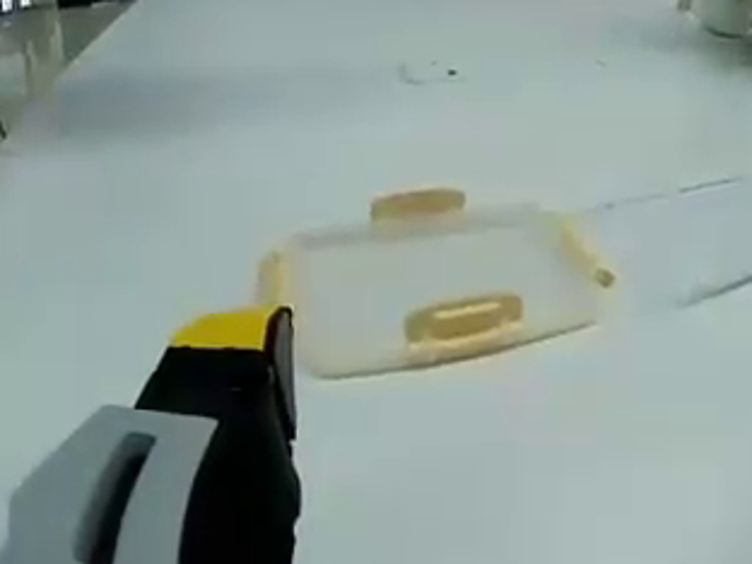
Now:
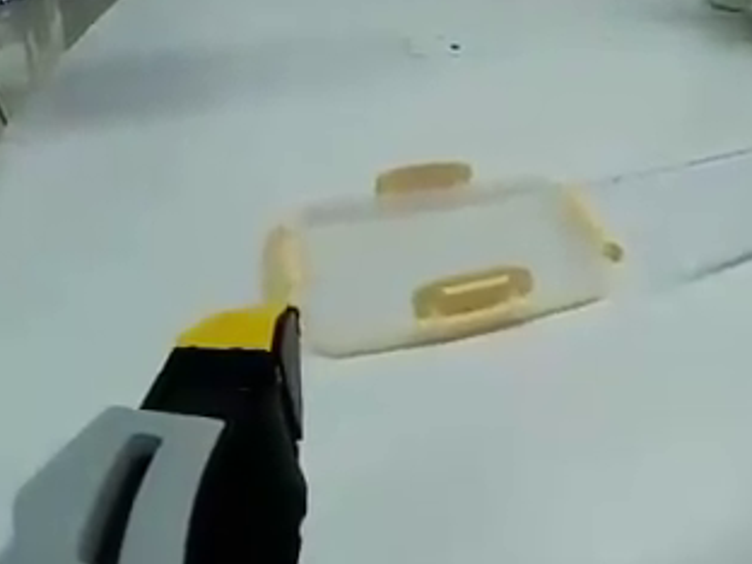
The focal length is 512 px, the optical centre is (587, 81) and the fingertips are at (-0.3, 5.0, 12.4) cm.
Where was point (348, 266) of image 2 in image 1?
[342, 289]
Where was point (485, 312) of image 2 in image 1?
[477, 337]
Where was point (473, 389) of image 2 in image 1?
[464, 411]
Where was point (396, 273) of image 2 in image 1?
[388, 297]
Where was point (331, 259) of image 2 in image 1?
[325, 282]
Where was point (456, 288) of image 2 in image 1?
[448, 313]
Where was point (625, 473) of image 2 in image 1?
[616, 495]
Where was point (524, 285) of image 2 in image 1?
[515, 311]
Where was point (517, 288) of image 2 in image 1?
[508, 313]
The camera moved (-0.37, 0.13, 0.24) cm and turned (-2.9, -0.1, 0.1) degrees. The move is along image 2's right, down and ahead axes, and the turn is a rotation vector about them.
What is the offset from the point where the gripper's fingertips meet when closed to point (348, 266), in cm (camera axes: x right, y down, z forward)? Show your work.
Match in image 1: (342, 289)
Lens distortion: too large to triangulate
Depth by eye ≈ 24.8 cm
Right of the camera ≈ -13.2 cm
Down from the camera ≈ 10.2 cm
Offset = (right, down, depth) - fingertips = (-13.2, 10.2, 24.8) - (-0.3, 5.0, 12.4) = (-12.9, 5.2, 12.4) cm
If I closed now, would that point be between the fingertips? no
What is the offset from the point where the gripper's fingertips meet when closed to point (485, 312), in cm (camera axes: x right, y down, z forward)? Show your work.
Match in image 1: (477, 337)
Lens distortion: too large to triangulate
Depth by eye ≈ 22.7 cm
Right of the camera ≈ -4.9 cm
Down from the camera ≈ 11.2 cm
Offset = (right, down, depth) - fingertips = (-4.9, 11.2, 22.7) - (-0.3, 5.0, 12.4) = (-4.6, 6.2, 10.3) cm
If I closed now, would that point be between the fingertips? no
